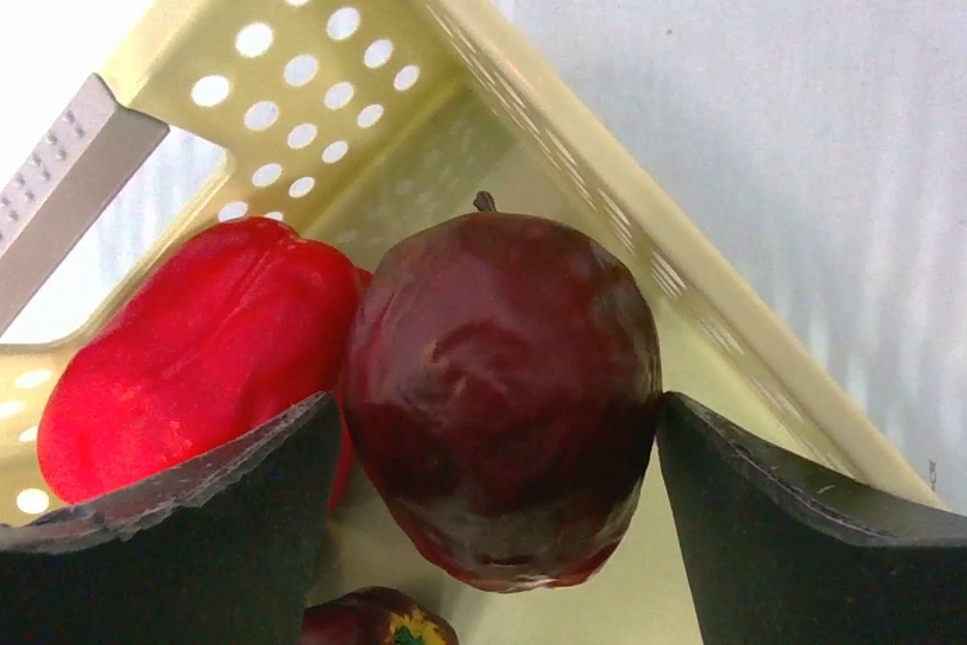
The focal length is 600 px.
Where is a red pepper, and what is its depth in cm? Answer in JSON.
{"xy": [182, 363], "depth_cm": 14.3}
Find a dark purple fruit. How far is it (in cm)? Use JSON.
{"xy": [504, 349], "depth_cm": 10.9}
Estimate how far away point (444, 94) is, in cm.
18.1
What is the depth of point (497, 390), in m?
0.108
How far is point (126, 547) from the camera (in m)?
0.065
